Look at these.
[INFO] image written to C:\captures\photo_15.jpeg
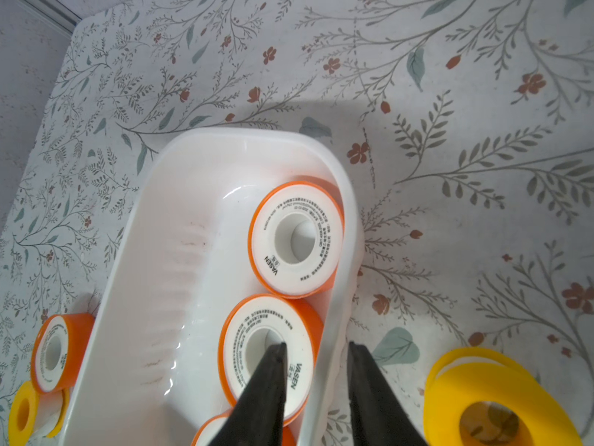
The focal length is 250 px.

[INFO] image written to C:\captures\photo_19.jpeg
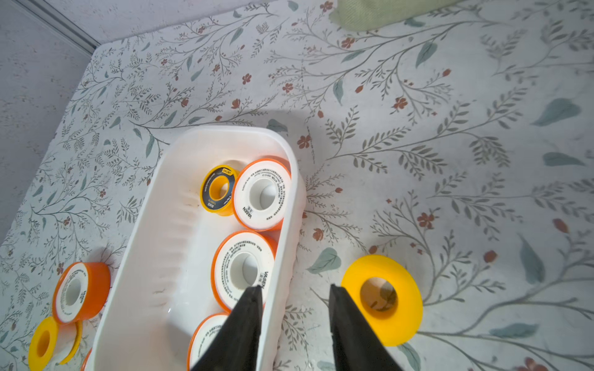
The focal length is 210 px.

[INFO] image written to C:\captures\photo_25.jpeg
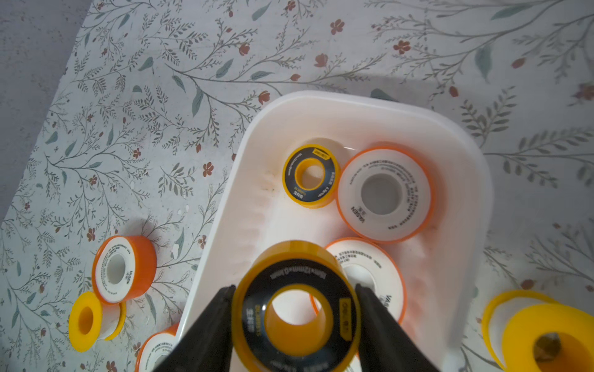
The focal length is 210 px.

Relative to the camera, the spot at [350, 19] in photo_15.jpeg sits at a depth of 21.0 cm.
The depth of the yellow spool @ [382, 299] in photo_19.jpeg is 17.9 cm.
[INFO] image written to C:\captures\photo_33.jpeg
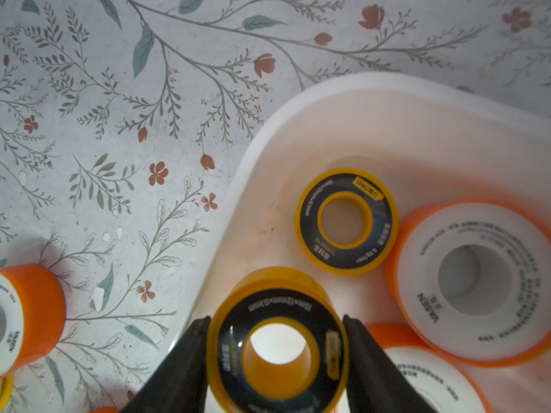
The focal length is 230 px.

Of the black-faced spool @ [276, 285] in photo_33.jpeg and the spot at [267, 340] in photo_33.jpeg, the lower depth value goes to the black-faced spool @ [276, 285] in photo_33.jpeg.
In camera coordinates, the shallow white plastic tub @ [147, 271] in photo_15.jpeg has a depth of 19.8 cm.
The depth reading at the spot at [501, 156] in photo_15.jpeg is 13.9 cm.
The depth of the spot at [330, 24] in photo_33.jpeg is 15.6 cm.
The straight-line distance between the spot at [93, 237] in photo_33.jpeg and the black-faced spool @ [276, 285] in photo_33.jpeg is 17.1 cm.
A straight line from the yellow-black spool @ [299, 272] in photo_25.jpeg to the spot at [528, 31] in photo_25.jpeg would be 26.9 cm long.
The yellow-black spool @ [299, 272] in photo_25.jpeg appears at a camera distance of 8.1 cm.
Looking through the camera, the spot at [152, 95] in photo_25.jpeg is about 31.1 cm away.
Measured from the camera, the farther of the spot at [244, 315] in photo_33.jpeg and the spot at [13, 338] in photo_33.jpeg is the spot at [13, 338] in photo_33.jpeg.
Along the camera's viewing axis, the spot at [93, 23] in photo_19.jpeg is 51.8 cm out.
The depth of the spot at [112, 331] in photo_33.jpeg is 17.5 cm.
